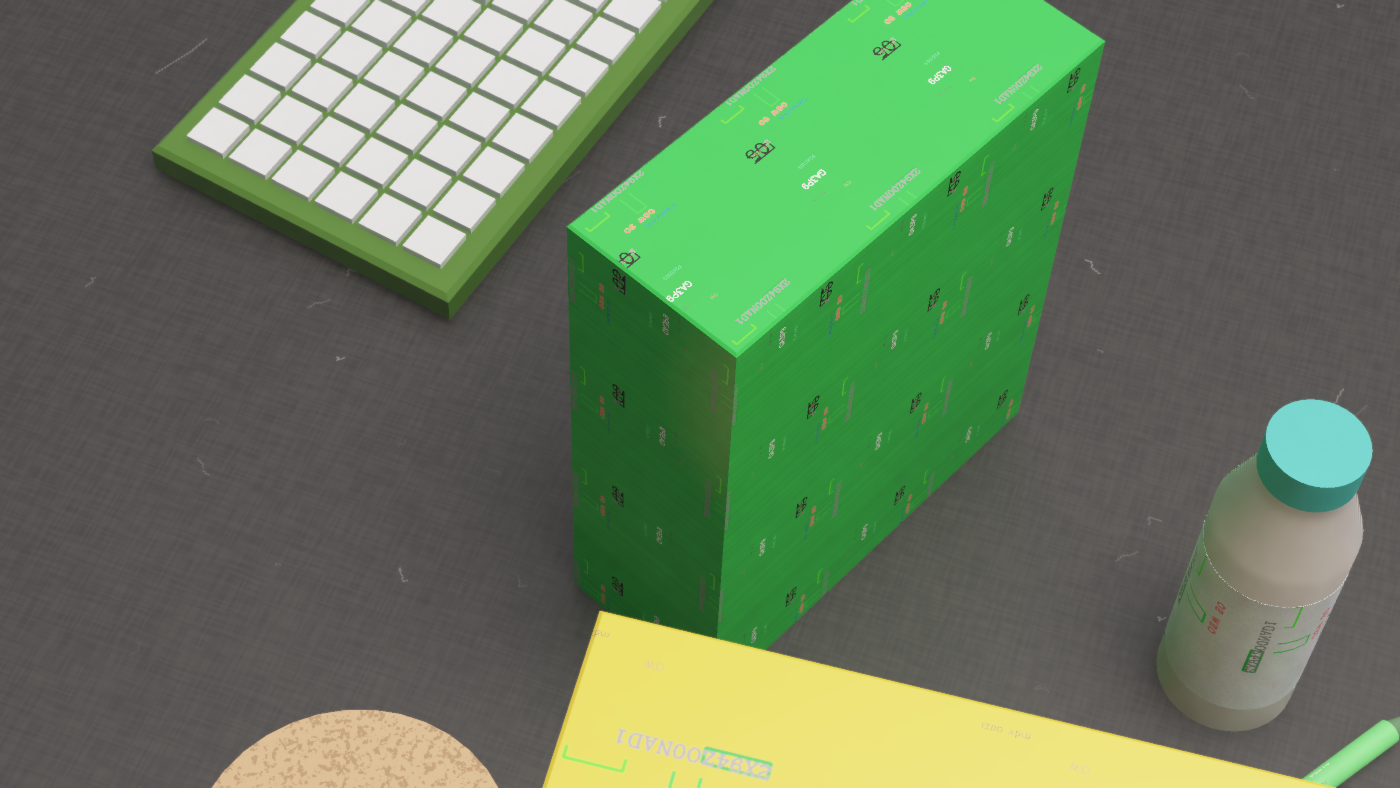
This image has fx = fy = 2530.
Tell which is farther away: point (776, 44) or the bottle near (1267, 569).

Given point (776, 44) and the bottle near (1267, 569), the farther one from the lens is point (776, 44).

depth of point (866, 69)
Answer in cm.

From the viewpoint of this photo, point (866, 69) is 71.5 centimetres away.

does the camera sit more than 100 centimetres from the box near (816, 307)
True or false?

false

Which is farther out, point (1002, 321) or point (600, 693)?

In terms of distance to the camera, between point (1002, 321) and point (600, 693) the larger belongs to point (1002, 321).

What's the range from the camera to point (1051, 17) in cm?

Point (1051, 17) lies at roughly 72.8 centimetres from the camera.

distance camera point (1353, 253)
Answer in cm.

The z-distance from the camera to point (1353, 253) is 92.5 centimetres.

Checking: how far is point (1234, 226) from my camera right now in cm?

Seen from the camera, point (1234, 226) lies at a depth of 93.1 centimetres.

